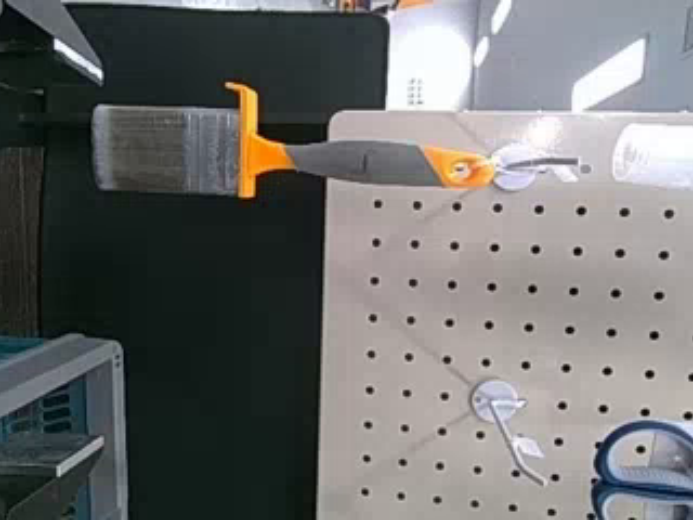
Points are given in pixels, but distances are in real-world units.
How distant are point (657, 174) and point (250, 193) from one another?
22.0cm

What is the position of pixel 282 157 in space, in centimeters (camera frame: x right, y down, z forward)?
(-3.7, -5.9, 26.8)

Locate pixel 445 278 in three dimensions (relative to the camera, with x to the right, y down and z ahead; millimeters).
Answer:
(73, 14, 353)

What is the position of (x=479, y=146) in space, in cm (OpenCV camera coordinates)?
(9.5, -8.2, 34.1)

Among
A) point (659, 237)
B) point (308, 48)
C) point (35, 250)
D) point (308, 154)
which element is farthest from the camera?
point (35, 250)

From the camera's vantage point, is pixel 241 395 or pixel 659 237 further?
pixel 241 395

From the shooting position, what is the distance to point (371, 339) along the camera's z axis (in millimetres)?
365

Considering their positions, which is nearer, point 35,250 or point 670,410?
point 670,410

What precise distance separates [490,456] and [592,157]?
23.4cm

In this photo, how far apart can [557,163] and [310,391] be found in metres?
0.257

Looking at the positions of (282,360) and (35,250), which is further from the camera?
(35,250)

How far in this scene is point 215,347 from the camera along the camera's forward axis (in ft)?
1.303

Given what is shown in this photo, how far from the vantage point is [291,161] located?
0.268 m

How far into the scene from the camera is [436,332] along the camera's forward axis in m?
0.358

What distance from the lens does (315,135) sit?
0.360 metres

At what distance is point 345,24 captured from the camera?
0.387 metres

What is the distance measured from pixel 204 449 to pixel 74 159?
278 millimetres

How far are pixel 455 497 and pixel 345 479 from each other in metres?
0.088

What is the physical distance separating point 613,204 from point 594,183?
0.021 m

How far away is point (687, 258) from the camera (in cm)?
33.4

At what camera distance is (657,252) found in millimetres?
336

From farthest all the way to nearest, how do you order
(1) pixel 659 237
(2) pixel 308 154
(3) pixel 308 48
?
(3) pixel 308 48, (1) pixel 659 237, (2) pixel 308 154

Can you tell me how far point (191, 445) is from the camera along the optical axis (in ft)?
1.345
